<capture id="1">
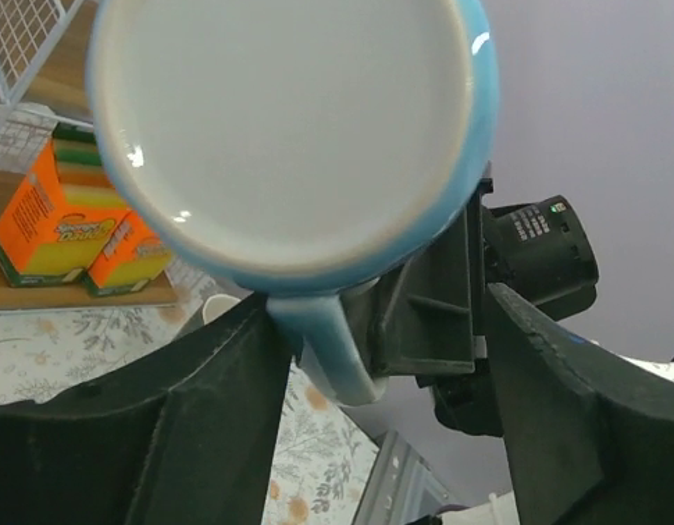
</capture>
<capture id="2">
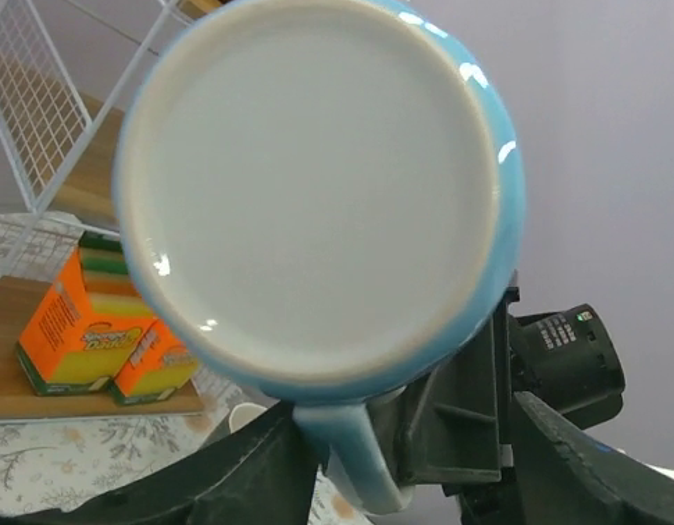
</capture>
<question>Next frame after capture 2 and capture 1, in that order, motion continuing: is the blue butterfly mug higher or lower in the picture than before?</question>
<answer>Higher.</answer>
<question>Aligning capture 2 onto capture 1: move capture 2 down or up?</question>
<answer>Up.</answer>
